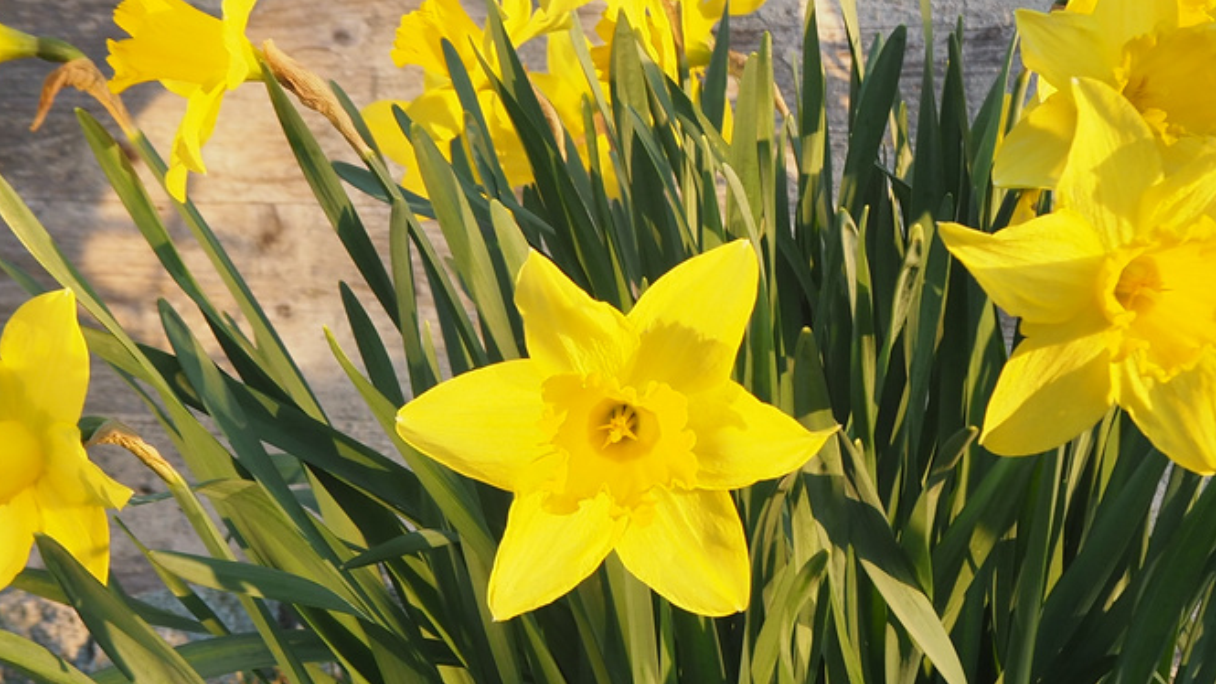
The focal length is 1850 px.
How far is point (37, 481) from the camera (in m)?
0.418
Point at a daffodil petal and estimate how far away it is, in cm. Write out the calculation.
Pixel: (1109, 163)
Endpoints: (1107, 86), (1112, 245)
Size in pixels = sqrt((1112 - 1107)^2 + (245 - 86)^2) = 159 px
Physical size ≈ 3.3 cm
Depth = focal length * physical size / size in pixels = 1850 * 3.3 / 159 = 38.4 cm
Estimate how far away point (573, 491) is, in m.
0.385
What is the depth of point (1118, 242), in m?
0.387
